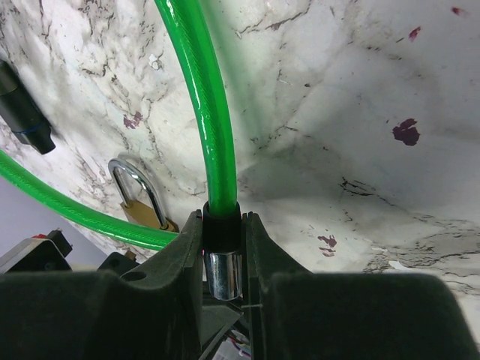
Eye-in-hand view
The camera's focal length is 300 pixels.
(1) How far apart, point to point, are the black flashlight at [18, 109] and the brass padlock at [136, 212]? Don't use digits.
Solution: five inches
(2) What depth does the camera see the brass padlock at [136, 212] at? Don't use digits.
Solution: ten inches
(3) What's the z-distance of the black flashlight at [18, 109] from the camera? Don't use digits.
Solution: nine inches
